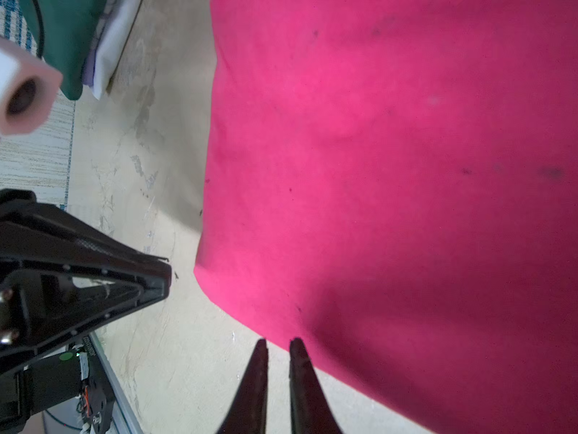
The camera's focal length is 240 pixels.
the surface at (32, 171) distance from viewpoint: 47.2 cm
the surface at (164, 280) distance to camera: 14.3 cm
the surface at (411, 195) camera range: 9.1 cm
